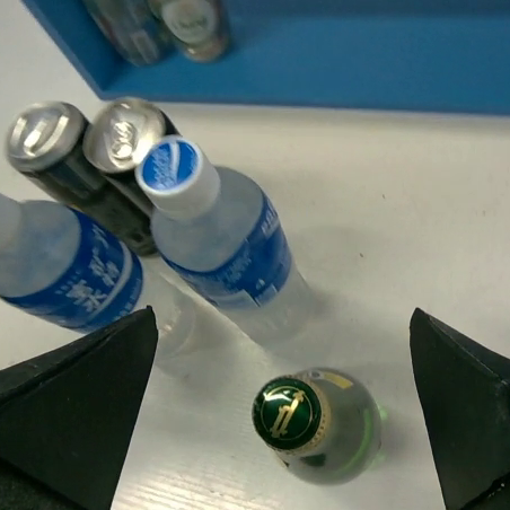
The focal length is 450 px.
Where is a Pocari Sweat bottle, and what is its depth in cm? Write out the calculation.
Position in the image: (218, 234)
Edge pixels: (184, 279), (267, 197)
Size in pixels = sqrt((267 - 184)^2 + (279 - 197)^2) = 117 px
Physical size: about 5.8 cm
Distance from the camera = focal length * physical size / size in pixels = 450 * 5.8 / 117 = 22.3 cm
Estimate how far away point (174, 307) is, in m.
0.341
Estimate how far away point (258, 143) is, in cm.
43.7
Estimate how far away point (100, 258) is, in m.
0.246
